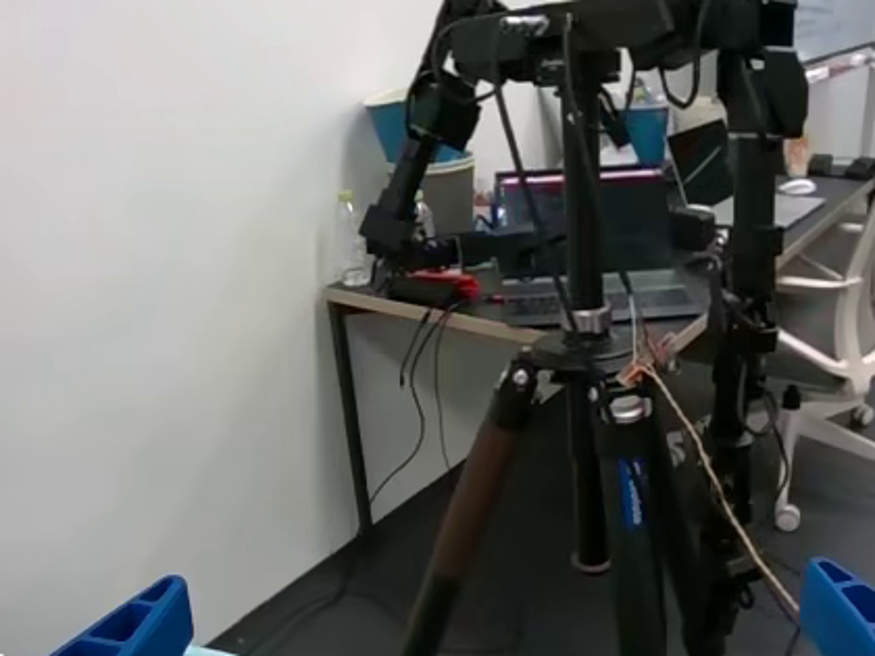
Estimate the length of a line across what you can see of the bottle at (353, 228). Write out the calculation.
True span ≈ 20.1 cm
Edges: (353, 196), (353, 286)
Apparent span = 286 − 196 = 90 px
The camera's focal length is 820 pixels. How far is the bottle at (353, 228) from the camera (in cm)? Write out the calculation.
Distance = focal length × true span ÷ apparent span = 820 × 20.1 ÷ 90 = 183.1 cm
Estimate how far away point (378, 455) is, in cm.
203.3
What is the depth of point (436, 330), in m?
2.091
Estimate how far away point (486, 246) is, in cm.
102.0
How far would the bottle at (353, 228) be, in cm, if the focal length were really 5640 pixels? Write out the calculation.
Distance = focal length × true span ÷ apparent span = 5640 × 20.1 ÷ 90 = 1259.6 cm
